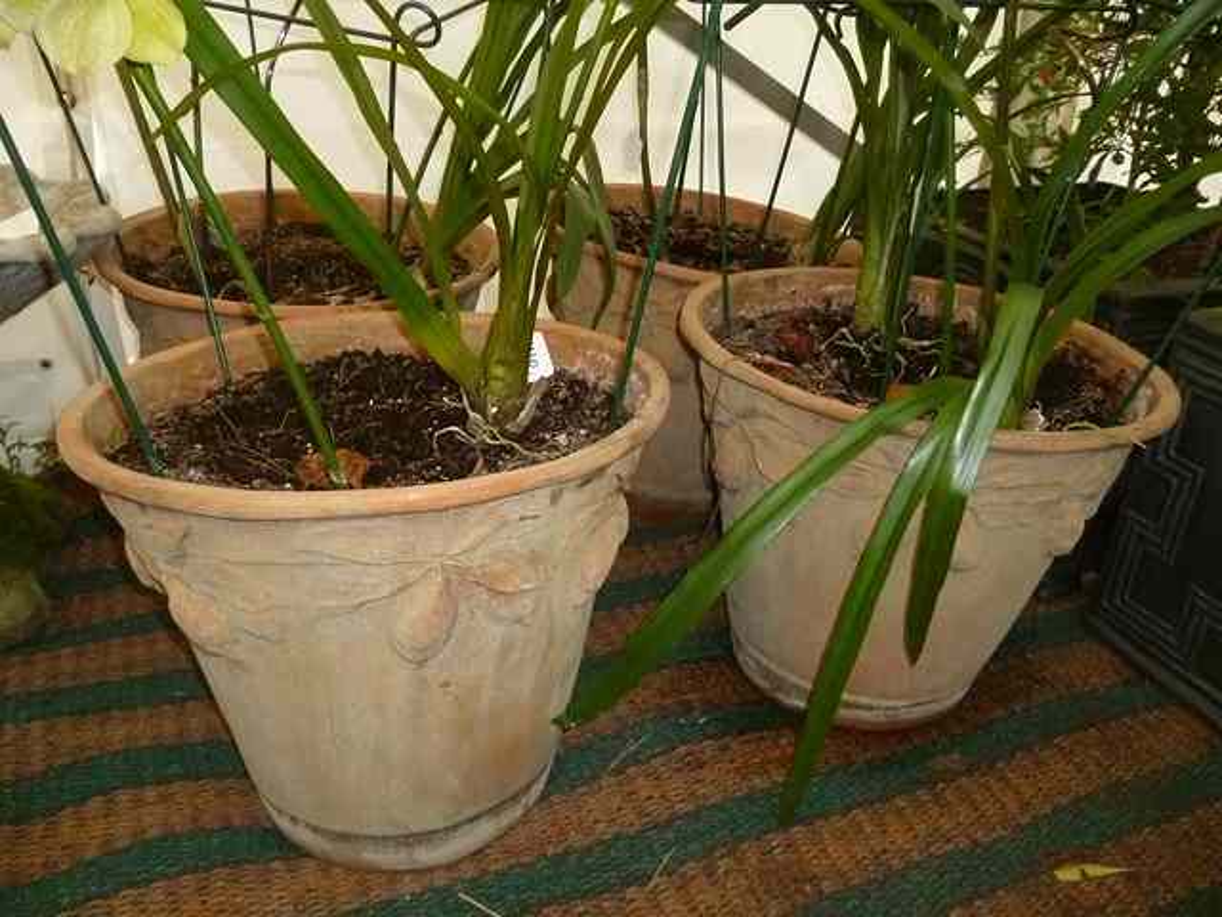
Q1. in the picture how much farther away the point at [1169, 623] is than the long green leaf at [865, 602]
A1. 44 cm behind.

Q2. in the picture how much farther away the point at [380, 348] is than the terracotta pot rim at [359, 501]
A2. 29 cm behind.

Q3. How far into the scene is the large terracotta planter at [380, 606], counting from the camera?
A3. That's 98 cm.

